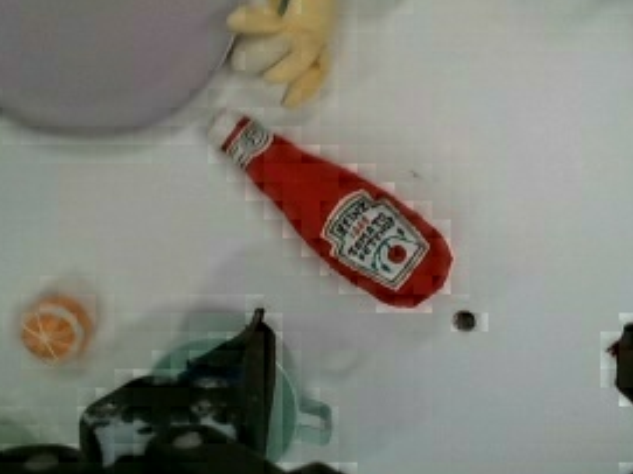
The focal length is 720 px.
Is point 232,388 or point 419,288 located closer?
point 232,388

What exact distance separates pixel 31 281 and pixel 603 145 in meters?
0.469

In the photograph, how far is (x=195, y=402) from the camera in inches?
4.51

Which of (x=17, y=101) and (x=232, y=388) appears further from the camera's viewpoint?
(x=17, y=101)

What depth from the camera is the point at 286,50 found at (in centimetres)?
52.7

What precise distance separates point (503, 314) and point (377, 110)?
0.190 meters

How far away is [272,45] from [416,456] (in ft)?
1.079

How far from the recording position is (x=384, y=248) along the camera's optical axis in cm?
52.0

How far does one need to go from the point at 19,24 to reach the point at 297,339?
31.8 centimetres

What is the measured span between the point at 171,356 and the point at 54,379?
0.301 feet

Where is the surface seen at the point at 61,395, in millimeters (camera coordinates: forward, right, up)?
(559, -197, -123)

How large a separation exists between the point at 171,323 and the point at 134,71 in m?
0.196

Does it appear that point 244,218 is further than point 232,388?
Yes

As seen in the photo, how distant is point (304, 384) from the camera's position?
0.565m

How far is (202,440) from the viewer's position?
10.1cm

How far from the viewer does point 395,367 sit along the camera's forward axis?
567 millimetres

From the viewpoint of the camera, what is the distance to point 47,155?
56.5 cm

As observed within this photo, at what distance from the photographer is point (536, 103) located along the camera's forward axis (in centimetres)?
58.9

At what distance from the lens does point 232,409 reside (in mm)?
114

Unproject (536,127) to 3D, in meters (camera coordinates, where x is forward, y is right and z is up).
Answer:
(0.587, 0.178, 0.089)

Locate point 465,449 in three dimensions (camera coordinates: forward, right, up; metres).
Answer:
(0.560, 0.114, -0.162)
